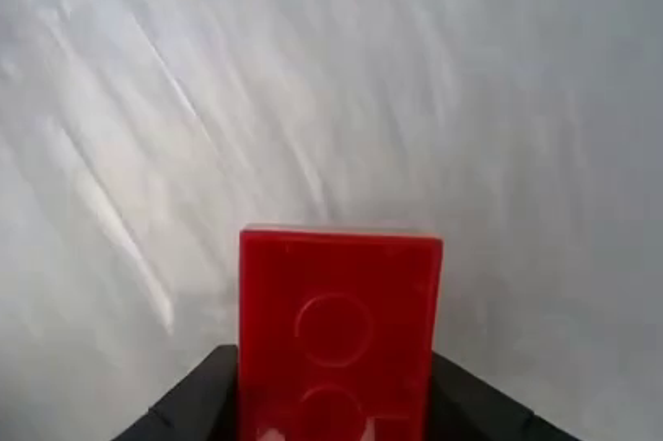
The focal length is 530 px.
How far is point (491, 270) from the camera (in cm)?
13.2
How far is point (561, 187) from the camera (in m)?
0.128
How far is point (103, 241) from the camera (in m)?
0.145
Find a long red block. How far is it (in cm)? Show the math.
Position in the image: (334, 399)
Opposite edges: (240, 399), (426, 404)
Apparent size = √((426 − 240)² + (404 − 399)²) = 186 px
Physical size ≈ 3.0 cm
Distance from the camera = focal length × physical size / apparent size = 530 × 3.0 / 186 = 8.5 cm
